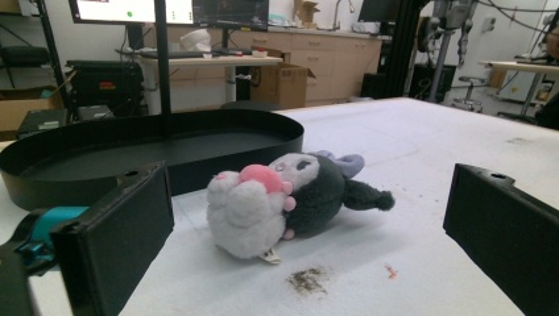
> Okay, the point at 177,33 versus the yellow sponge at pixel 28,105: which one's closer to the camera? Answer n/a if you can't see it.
n/a
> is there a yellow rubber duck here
no
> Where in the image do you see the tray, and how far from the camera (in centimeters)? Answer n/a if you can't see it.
79,169, 28.4 centimetres
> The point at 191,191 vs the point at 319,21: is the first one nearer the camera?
yes
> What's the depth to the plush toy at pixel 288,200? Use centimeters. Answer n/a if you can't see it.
About 18.6 centimetres from the camera.
